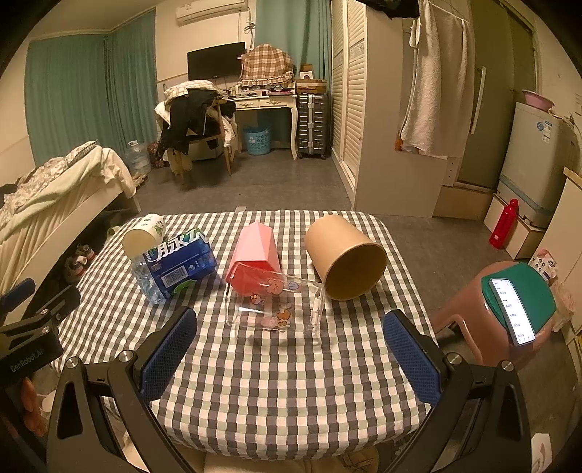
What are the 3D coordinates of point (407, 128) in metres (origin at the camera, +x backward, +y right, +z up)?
(-1.011, 0.648, 0.644)

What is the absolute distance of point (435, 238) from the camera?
1.231 metres

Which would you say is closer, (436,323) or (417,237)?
(436,323)

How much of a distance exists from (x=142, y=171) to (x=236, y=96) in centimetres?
142.9

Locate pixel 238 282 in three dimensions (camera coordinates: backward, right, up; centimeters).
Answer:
(-26.8, -6.4, -4.7)

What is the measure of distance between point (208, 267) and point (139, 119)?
3.547m

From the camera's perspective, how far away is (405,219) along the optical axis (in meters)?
1.397

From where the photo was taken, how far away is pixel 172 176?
81.97 inches

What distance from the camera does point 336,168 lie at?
207.9cm

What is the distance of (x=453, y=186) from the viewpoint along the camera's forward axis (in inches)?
49.33

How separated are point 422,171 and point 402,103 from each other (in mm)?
452

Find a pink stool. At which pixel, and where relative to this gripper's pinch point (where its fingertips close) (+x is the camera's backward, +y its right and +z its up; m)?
[460,313], offset (-0.240, 0.368, -0.114)

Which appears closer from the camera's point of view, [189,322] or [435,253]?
[189,322]

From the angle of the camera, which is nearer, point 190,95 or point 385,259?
point 385,259

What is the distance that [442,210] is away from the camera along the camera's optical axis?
1.371 meters

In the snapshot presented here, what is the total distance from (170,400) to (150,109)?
3562 mm

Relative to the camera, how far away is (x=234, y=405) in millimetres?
174

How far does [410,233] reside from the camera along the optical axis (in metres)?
1.269
